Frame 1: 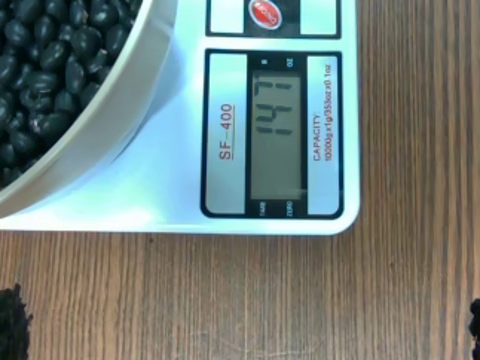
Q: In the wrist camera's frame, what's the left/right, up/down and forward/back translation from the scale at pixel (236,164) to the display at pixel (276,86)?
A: Right 16 mm; up 31 mm; forward 5 mm
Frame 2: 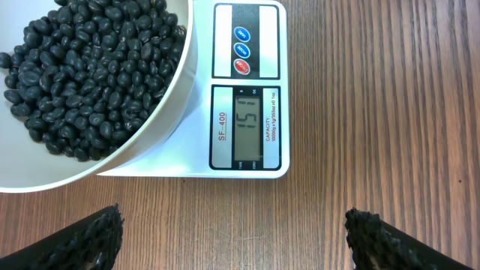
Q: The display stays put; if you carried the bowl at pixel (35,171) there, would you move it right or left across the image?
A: Right
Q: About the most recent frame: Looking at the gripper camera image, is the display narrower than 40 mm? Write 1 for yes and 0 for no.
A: 1
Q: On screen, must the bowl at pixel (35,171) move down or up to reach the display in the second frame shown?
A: Up
